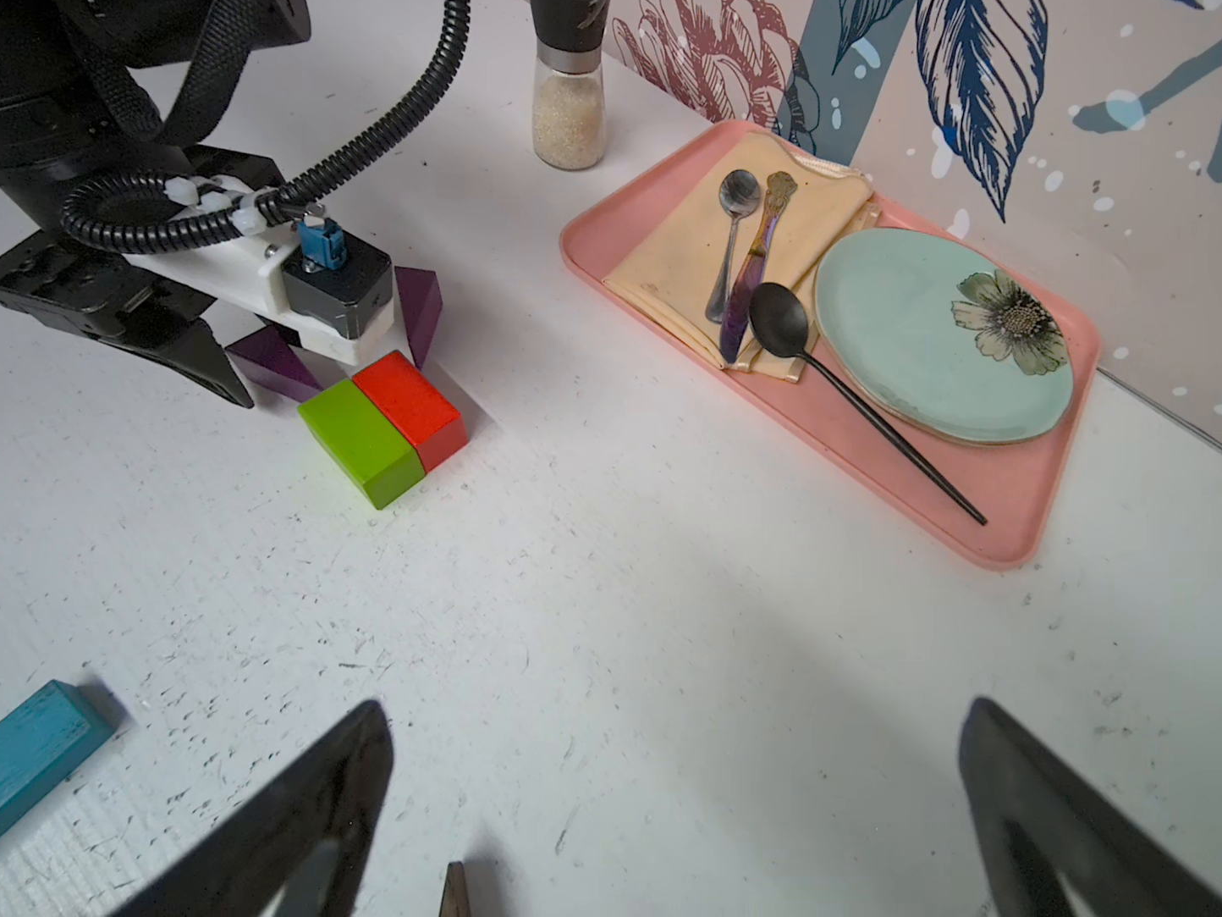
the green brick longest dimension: 67 mm
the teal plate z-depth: 450 mm
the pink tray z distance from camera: 382 mm
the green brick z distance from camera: 293 mm
